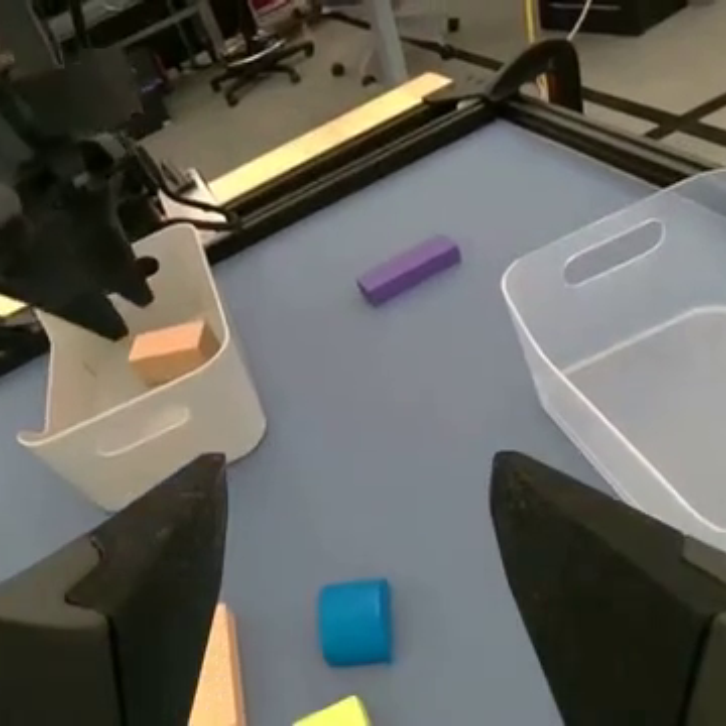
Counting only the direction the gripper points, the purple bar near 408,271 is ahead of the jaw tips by fourteen inches.
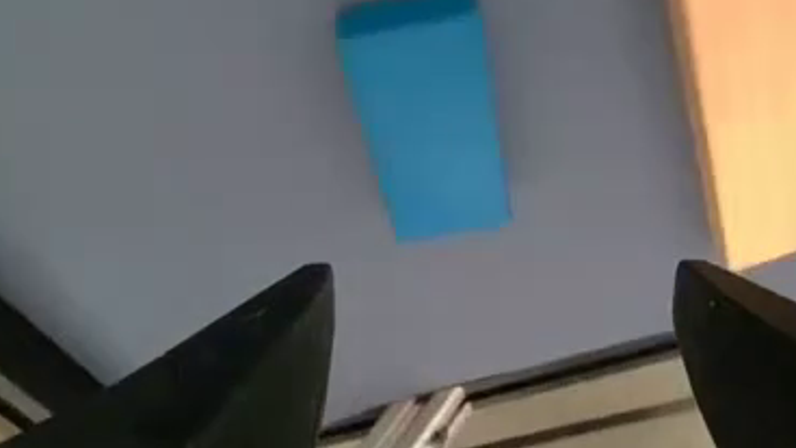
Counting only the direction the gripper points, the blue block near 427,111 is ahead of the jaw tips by two inches.
